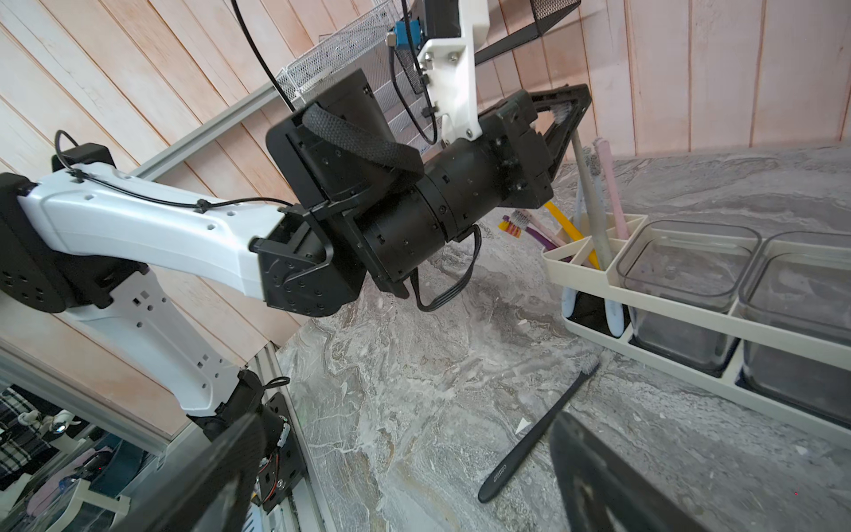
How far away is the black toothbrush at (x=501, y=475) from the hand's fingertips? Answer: About 27.2 centimeters.
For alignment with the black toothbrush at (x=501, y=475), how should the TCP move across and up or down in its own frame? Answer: Right by 9.3 centimeters, down by 22.7 centimeters.
